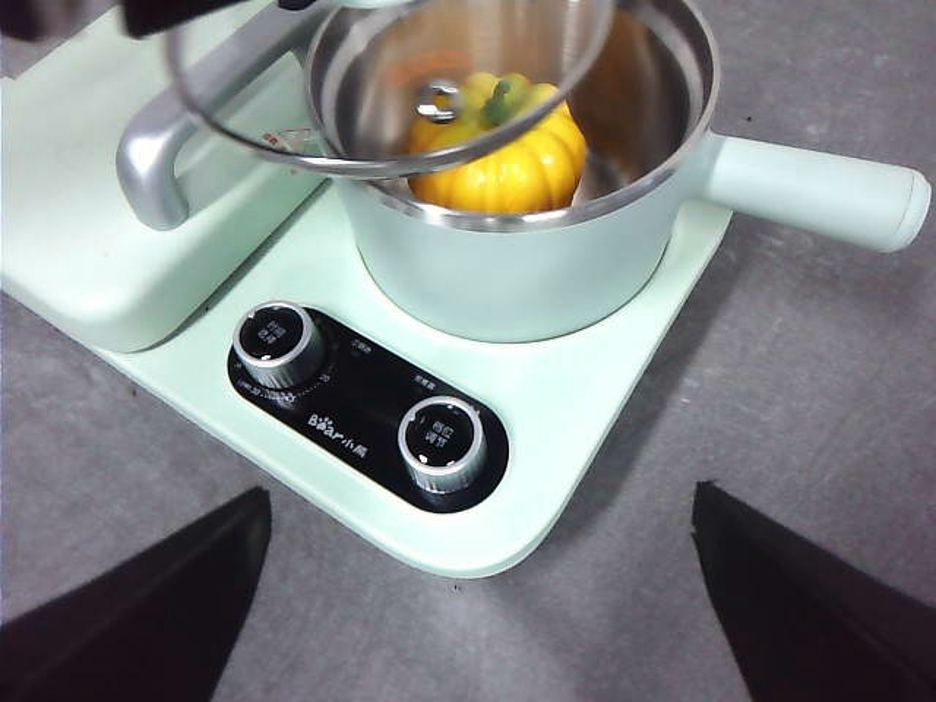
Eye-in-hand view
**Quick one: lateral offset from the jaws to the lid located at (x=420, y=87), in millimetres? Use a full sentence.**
Measured sideways from the fingers, the position of the lid located at (x=420, y=87) is 28 mm left.

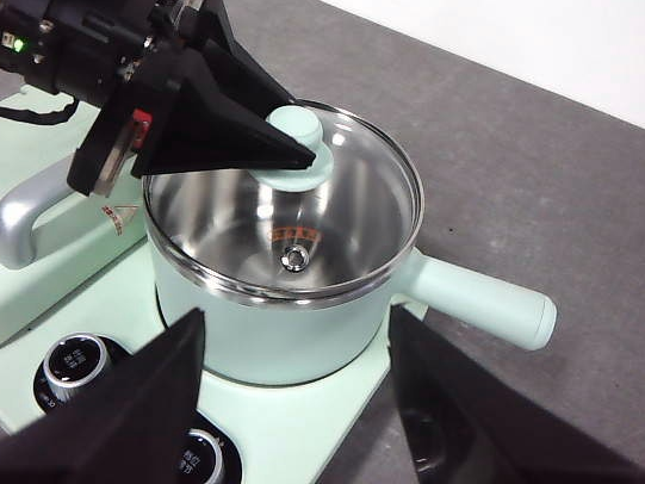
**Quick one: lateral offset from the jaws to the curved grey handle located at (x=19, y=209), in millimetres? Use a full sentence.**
Measured sideways from the fingers, the position of the curved grey handle located at (x=19, y=209) is 156 mm left.

